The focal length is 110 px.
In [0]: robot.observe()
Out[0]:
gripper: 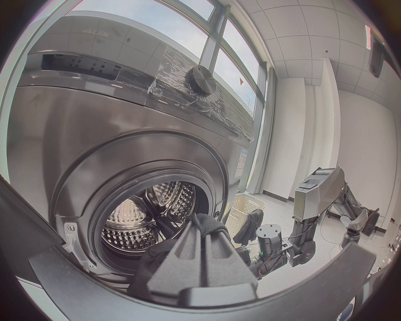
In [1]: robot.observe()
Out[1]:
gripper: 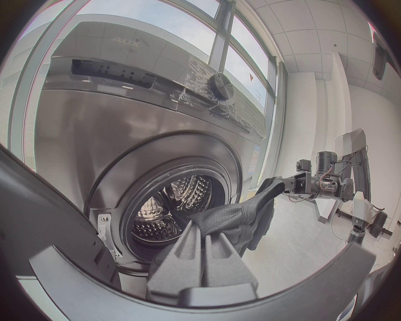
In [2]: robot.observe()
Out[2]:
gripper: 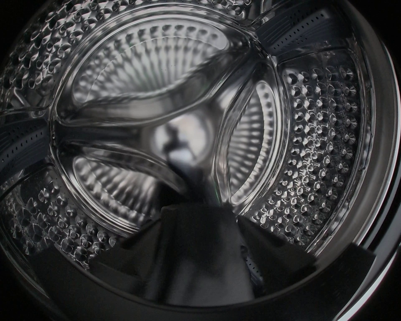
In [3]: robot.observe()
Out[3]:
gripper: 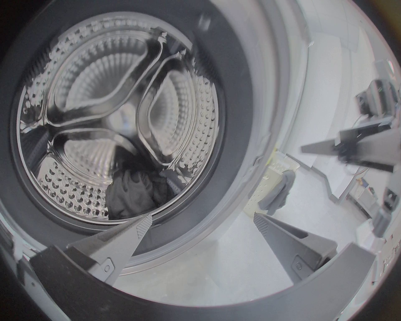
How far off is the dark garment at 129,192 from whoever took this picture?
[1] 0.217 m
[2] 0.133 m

1

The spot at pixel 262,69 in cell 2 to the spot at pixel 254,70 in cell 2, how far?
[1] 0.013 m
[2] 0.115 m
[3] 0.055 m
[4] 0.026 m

4

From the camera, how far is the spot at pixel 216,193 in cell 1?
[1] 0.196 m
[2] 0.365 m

2

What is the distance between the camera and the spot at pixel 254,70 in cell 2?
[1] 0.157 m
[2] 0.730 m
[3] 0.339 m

1

